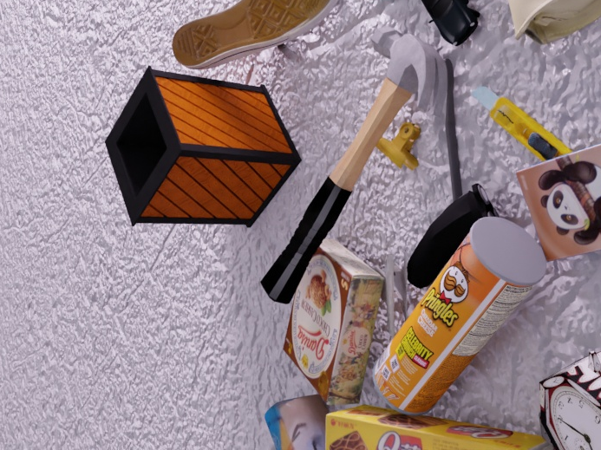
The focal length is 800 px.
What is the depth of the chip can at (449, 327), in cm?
75.0
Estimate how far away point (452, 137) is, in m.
0.831
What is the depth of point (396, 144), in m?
0.861
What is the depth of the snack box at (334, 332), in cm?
89.7
